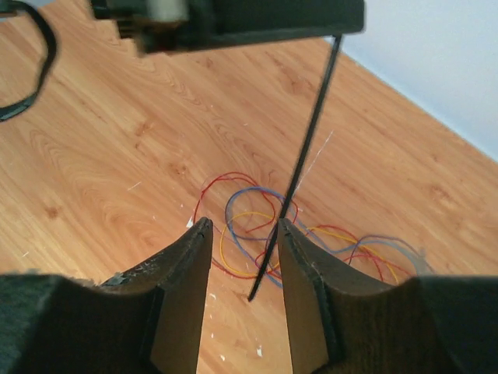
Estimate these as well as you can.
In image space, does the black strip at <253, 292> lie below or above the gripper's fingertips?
Below
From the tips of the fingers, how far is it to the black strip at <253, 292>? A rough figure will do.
Approx. 26 cm
